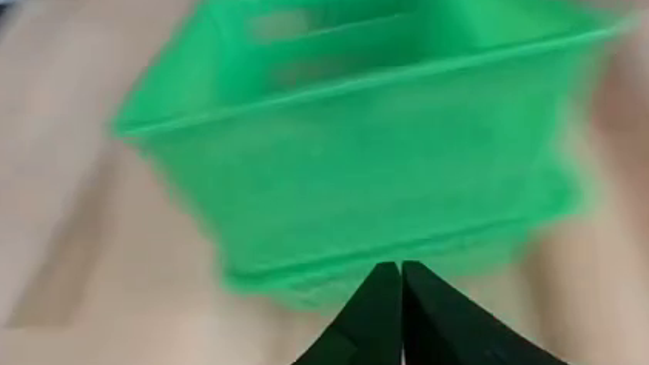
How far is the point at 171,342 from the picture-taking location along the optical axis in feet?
0.640

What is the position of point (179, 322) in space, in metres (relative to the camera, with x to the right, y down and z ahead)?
(-0.057, 0.056, 0.200)

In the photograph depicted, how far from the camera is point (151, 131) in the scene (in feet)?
0.386

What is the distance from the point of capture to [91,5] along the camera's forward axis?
353mm

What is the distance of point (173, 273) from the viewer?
214 mm

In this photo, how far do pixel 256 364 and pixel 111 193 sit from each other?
11.8 cm

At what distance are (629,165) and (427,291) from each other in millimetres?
168

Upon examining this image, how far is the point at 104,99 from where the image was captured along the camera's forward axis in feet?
0.956

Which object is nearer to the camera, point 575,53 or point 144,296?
point 575,53

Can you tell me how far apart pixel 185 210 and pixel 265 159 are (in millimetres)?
119

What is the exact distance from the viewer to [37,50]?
1.087ft

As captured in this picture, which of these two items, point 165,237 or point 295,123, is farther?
point 165,237

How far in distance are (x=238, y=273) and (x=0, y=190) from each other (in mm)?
170

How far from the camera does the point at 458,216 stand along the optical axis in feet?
0.492

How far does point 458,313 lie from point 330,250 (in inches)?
3.28

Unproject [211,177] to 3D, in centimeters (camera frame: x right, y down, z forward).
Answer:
(-2.8, -0.1, 12.8)

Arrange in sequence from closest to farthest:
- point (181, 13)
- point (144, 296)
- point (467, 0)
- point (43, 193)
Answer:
point (467, 0)
point (144, 296)
point (43, 193)
point (181, 13)

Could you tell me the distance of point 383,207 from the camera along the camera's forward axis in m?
0.142

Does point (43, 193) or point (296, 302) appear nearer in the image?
point (296, 302)

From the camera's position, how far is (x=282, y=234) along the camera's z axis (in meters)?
0.148

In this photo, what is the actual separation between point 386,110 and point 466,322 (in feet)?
0.197

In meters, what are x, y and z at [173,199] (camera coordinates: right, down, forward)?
(-0.070, 0.008, 0.238)

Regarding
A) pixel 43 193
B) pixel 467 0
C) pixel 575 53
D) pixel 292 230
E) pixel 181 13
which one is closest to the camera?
pixel 575 53
